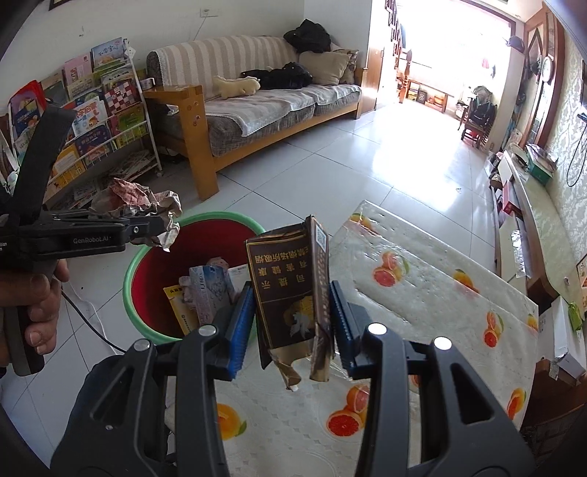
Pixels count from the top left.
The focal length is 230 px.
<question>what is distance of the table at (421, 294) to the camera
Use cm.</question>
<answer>Roughly 31.6 centimeters from the viewpoint.</answer>
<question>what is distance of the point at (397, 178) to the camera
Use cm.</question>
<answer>Roughly 137.7 centimeters from the viewpoint.</answer>
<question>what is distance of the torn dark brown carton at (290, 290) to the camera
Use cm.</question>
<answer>Roughly 11.6 centimeters from the viewpoint.</answer>
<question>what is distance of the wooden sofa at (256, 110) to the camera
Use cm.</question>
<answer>Roughly 108.6 centimeters from the viewpoint.</answer>
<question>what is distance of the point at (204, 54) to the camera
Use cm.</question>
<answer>Roughly 108.8 centimeters from the viewpoint.</answer>
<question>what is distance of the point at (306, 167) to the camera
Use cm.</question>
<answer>Roughly 139.0 centimeters from the viewpoint.</answer>
